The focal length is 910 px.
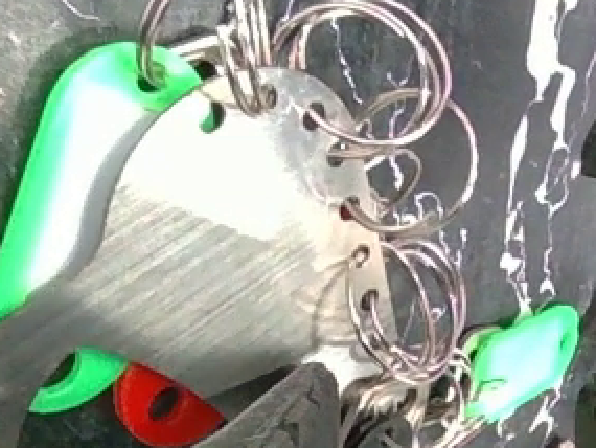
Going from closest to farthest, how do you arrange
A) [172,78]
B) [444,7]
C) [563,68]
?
1. [172,78]
2. [444,7]
3. [563,68]

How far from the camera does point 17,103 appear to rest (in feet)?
0.365

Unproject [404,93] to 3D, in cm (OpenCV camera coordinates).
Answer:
(1.8, -2.2, 15.0)

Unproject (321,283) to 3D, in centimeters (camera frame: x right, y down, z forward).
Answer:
(0.4, 1.0, 14.6)

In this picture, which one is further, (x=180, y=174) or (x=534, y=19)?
(x=534, y=19)

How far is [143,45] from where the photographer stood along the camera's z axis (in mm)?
117

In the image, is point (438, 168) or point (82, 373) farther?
point (438, 168)

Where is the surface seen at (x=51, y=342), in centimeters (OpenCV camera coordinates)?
(-3.0, 1.5, 11.9)

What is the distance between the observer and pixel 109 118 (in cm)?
11.6

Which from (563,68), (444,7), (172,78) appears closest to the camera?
(172,78)

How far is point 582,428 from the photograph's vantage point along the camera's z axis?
125 millimetres

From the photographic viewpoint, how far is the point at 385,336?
0.535 ft

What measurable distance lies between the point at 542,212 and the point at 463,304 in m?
0.040

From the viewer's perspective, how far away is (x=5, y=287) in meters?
0.115

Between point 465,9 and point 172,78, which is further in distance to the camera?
point 465,9

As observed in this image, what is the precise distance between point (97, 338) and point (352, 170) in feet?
0.146

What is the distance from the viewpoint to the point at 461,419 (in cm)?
19.5

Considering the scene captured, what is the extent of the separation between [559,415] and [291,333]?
126mm

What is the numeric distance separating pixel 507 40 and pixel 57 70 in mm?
90

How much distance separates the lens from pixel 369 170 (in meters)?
0.154

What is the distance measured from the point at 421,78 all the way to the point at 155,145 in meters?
0.057

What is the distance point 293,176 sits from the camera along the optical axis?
13.3 cm

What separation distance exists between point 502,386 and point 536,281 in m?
0.026
